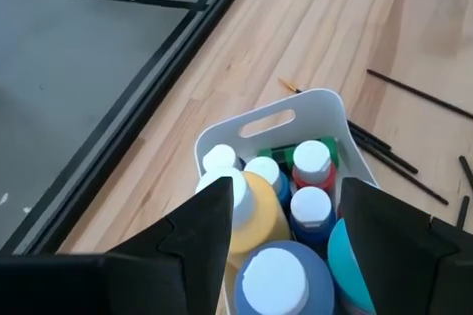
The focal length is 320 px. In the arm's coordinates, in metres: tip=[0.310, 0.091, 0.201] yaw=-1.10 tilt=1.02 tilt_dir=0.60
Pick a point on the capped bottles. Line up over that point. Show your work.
Capped bottles: at (307, 171)
Where the gripper would land: (306, 255)
Gap right in the picture ≈ 0.004 m
Gap up in the picture ≈ 0.071 m
Picture right, in the arm's axes = (cos(yaw), sin(yaw)) = (cos(-1.10), sin(-1.10)) = (0.454, -0.891)
Picture up, in the arm's axes = (-sin(yaw), cos(yaw)) = (0.891, 0.454)
Move = gap right × picture right + gap up × picture up = 0.004 × (0.454, -0.891) + 0.071 × (0.891, 0.454) = (0.065, 0.029) m
New position = tip + move = (0.310, 0.091) + (0.065, 0.029) = (0.375, 0.120) m
Length of the move = √(0.065² + 0.029²) = 0.071 m
Already lined up (within 0.02 m)? 0.071 ≥ 0.02, so no
